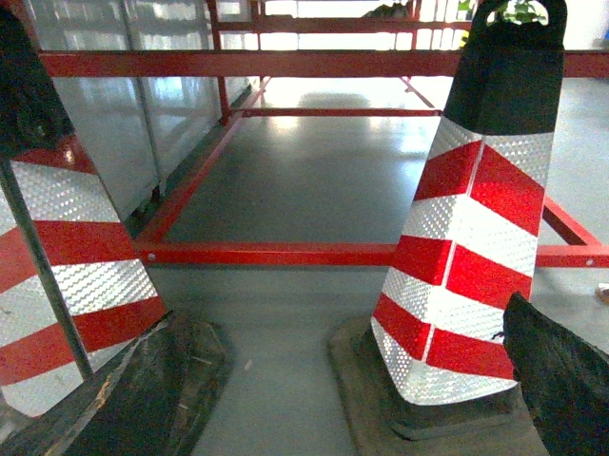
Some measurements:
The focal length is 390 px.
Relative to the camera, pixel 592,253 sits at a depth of 0.875 meters.
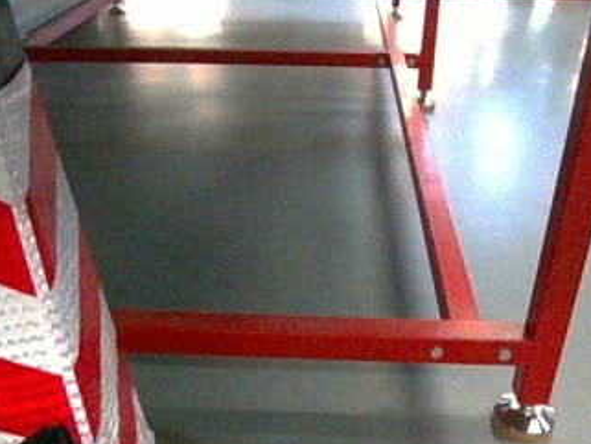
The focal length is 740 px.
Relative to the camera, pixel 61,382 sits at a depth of 0.529 meters.
